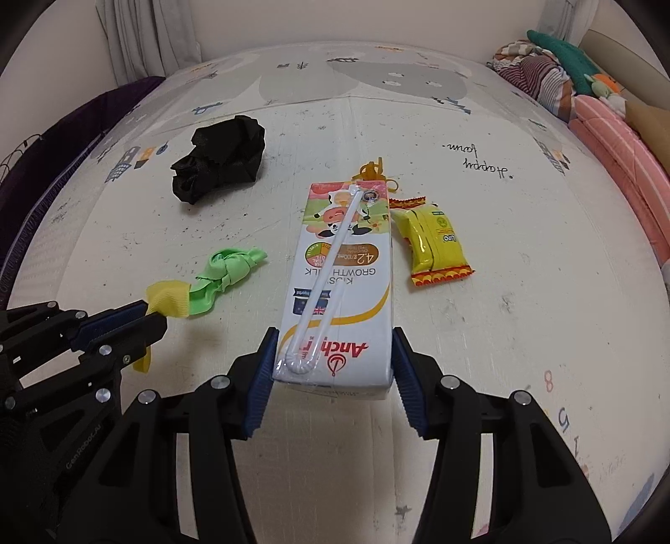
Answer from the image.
From where this photo was taken, how far away is the yellow snack wrapper at [434, 243] (millimeters)?
202 mm
Distance of the milk carton at [341, 285] from the lens (millimeters)?
114 mm
Does the green knotted scrap at [228, 272] lie beyond 100 mm of the camera? Yes or no?
Yes
i need the depth for the surface at [371, 94]
Use millimeters.
397 mm
Please tell me whether the black crumpled bag at [220, 165] or the surface at [245, 326] is farther from the camera.
The black crumpled bag at [220, 165]
Give me the direct distance from the play mat at [503, 293] to the surface at [245, 178]. Use millimeters.
292 mm
